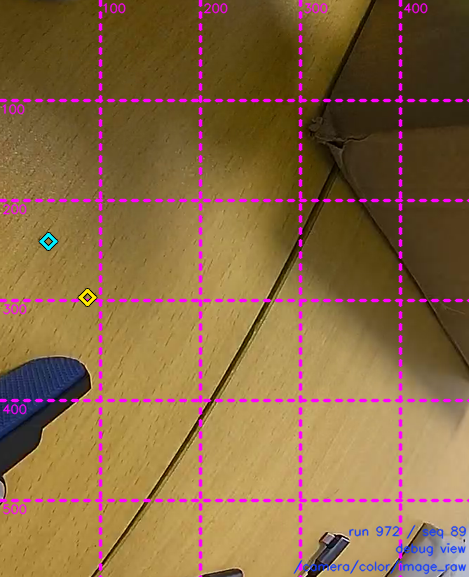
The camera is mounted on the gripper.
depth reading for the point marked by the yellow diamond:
117 millimeters
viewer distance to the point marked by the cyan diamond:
106 millimeters
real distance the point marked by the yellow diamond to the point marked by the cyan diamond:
20 millimeters
